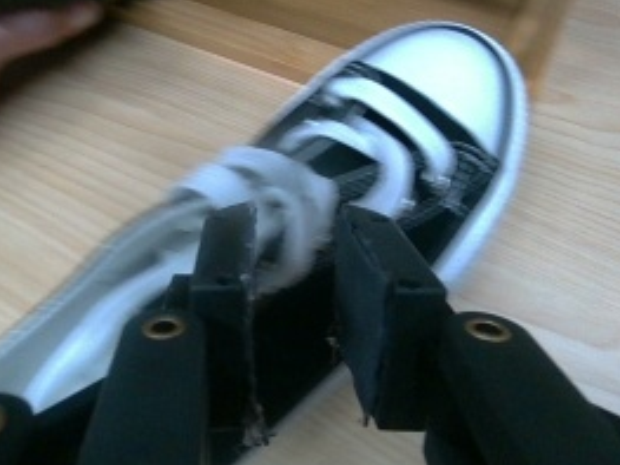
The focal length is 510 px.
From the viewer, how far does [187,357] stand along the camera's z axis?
65mm

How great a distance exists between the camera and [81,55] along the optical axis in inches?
10.10

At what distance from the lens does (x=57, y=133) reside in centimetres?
23.4

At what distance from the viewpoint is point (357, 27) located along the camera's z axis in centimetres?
26.2

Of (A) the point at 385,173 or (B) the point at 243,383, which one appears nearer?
(B) the point at 243,383

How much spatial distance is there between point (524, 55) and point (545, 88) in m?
0.018

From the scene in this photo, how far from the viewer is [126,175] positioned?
0.224 m

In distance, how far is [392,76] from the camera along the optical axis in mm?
180

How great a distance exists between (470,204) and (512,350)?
4.06 inches

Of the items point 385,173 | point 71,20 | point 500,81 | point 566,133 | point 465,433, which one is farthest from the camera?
point 566,133

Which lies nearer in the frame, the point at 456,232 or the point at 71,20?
the point at 456,232

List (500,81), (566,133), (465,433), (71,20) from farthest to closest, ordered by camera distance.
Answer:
(566,133), (71,20), (500,81), (465,433)

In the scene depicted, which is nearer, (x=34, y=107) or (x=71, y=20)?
(x=71, y=20)

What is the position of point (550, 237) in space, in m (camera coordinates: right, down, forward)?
(0.094, 0.002, 0.216)

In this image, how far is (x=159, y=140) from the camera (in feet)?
0.764

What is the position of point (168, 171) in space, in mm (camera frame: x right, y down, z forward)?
(-64, -28, 225)

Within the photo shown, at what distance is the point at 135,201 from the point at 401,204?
0.119m

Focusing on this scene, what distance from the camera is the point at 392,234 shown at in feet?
0.314

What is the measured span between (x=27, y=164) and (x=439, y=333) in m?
0.217

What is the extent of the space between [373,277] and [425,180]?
0.092m

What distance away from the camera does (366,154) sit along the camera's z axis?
165 millimetres

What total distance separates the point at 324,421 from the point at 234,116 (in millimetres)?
140

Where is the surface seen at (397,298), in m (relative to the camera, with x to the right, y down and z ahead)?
(0.012, 0.010, 0.077)
